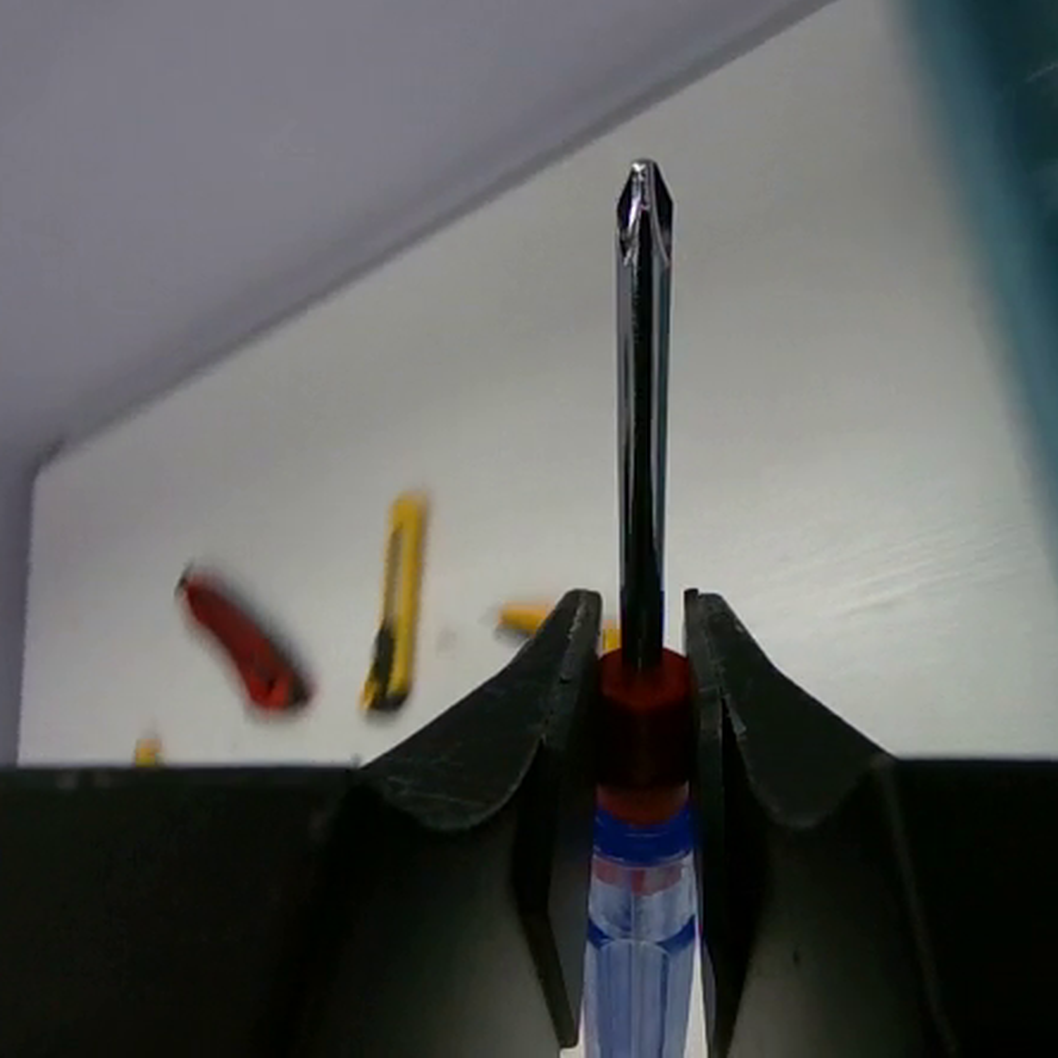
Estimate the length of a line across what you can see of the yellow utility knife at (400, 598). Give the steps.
Actual size: about 12.7 cm
Edge pixels: (383, 712), (416, 493)
Apparent size = sqrt((416 - 383)^2 + (712 - 493)^2) = 221 px
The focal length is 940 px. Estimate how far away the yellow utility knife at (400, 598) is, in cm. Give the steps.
Depth = focal length * actual size / apparent size = 940 * 12.7 / 221 = 54.0 cm
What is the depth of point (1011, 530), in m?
0.367
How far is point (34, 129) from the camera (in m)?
0.469
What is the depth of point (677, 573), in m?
0.448
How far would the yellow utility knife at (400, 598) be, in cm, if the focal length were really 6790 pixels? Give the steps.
Depth = focal length * actual size / apparent size = 6790 * 12.7 / 221 = 390.2 cm
